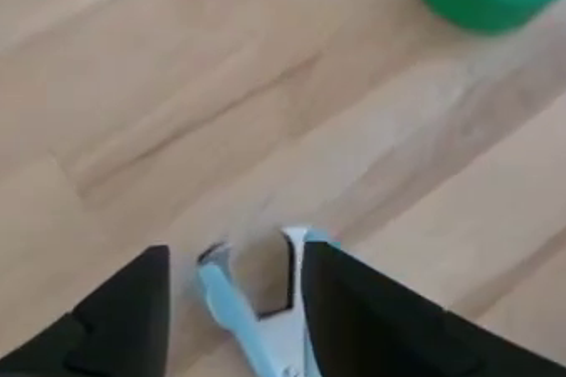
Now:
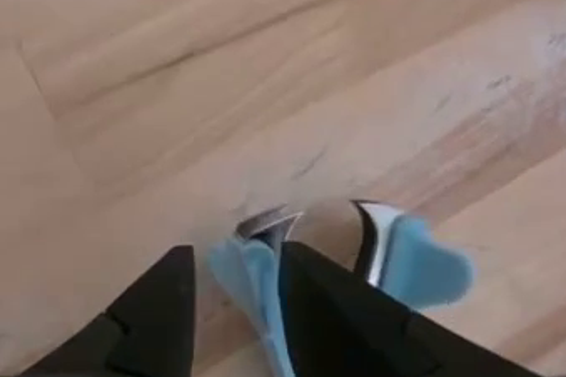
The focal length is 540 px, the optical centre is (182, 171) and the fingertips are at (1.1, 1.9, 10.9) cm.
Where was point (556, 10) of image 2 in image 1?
[443, 68]
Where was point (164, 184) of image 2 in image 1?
[159, 232]
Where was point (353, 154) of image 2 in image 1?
[295, 193]
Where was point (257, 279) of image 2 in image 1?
[220, 293]
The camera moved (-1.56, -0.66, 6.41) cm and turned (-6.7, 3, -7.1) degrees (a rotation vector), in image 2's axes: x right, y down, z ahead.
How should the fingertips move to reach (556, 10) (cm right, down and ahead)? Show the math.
Same point in image 1: (443, 68)
Lens distortion: small
Corrected for the turn = (443, 68) rotated by (6.7, -3, 7.1) degrees = (430, 36)
Disparity in x = 430 − 556 = -126 px
Pixels from centre = 430 − 182 = 248 px
Depth = (focal length × move right − pixels from centre × move ahead) ÷ disparity = (540 × (-1.56) − 248 × 6.41) ÷ (-126) = (-842.4 − 1589.68) ÷ (-126) = -2432.08 ÷ (-126) = 19.3 cm
Right of the camera ≈ 13.6 cm
Down from the camera ≈ -5.8 cm
From the fingertips = (right, down, depth) − fingertips = (13.6, -5.8, 19.3) − (1.1, 1.9, 10.9) = (12.5, -7.7, 8.4) cm
Would the fingertips close on that exact spot? no
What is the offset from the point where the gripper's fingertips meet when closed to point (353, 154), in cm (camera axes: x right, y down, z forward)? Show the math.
Same point in image 1: (295, 193)
Lens distortion: small
Corrected for the turn = (295, 193) rotated by (6.7, -3, 7.1) degrees = (266, 142)
Disparity in x = 266 − 353 = -87 px
Pixels from centre = 266 − 182 = 84 px
Depth = (focal length × move right − pixels from centre × move ahead) ÷ disparity = (540 × (-1.56) − 84 × 6.41) ÷ (-87) = (-842.4 − 538.44) ÷ (-87) = -1380.84 ÷ (-87) = 15.9 cm
Right of the camera = (x − centre x) × depth ÷ focal length = (353 − 182) × 15.9 ÷ 540 = 5.0 cm
Down from the camera = (y − centre y) × depth ÷ focal length = (154 − 171) × 15.9 ÷ 540 = -0.5 cm
From the fingertips = (right, down, depth) − fingertips = (5.0, -0.5, 15.9) − (1.1, 1.9, 10.9) = (3.9, -2.4, 5.0) cm
Would the fingertips close on that exact spot? no
